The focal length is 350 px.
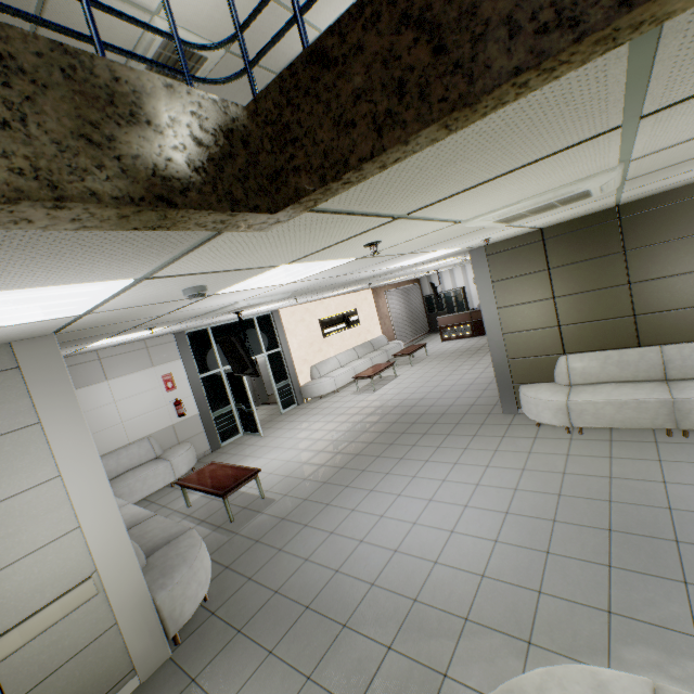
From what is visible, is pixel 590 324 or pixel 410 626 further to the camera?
pixel 590 324

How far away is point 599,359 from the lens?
222 inches

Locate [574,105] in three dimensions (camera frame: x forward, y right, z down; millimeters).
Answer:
(1012, 662, -703)

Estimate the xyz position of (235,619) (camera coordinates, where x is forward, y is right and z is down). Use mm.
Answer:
(3658, -1172, 2875)

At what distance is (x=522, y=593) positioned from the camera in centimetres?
312

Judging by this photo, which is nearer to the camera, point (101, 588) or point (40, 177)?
point (40, 177)

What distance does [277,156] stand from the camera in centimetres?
95

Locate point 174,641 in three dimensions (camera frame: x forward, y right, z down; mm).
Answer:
(3533, -1761, 2998)

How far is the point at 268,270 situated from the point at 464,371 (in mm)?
9162

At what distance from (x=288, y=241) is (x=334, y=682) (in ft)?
11.2

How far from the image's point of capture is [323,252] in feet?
7.97

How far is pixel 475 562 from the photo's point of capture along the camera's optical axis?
3590 millimetres

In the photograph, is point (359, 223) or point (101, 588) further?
point (101, 588)

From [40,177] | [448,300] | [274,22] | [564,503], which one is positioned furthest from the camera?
[448,300]

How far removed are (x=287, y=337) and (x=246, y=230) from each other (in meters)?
10.8

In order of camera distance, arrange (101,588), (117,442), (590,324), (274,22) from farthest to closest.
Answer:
(117,442)
(590,324)
(274,22)
(101,588)

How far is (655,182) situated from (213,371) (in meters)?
9.43

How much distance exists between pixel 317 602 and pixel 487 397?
587 cm

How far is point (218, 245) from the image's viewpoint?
153cm

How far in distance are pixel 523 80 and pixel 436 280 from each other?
19.7m

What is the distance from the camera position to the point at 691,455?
4.32 metres

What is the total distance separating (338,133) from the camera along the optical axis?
822 millimetres

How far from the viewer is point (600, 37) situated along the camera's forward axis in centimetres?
54
